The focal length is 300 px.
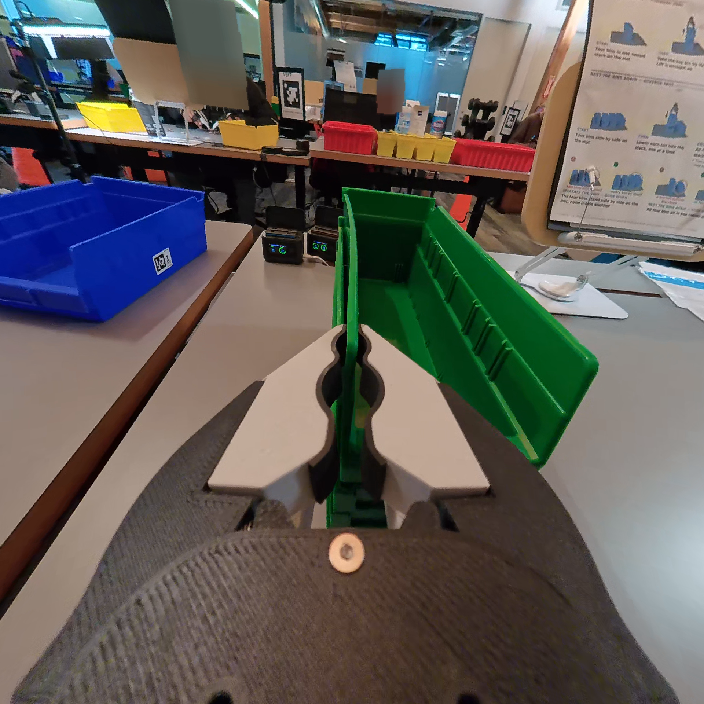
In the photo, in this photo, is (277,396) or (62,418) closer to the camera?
(277,396)

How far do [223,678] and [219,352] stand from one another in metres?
0.372

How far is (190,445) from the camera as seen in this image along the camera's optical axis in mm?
73

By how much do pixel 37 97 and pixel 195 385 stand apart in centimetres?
268.1

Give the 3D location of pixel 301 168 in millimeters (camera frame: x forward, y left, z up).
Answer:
(1900, 327, 1180)

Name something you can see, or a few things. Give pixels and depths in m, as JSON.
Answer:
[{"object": "white stand", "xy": [567, 297], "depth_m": 0.580}, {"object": "instruction sheet", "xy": [640, 114], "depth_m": 0.409}, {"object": "top bin", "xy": [438, 312], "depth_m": 0.264}, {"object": "blue tray", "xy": [95, 247], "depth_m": 0.339}]

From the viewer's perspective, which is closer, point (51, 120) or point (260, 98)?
point (51, 120)

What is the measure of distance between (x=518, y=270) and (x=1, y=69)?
3822 mm

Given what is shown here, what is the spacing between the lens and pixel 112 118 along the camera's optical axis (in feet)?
5.006

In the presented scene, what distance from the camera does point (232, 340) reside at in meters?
0.394

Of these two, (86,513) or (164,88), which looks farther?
(164,88)

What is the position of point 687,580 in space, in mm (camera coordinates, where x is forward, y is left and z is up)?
(232, -264, -180)

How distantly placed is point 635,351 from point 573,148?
12.84 inches

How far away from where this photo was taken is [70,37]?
1256 mm

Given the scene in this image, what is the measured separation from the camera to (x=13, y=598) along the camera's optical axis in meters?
0.201

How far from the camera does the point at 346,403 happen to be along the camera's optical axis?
0.420 feet

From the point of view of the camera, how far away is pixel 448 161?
161.3 centimetres

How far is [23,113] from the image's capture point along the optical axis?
1.510 metres
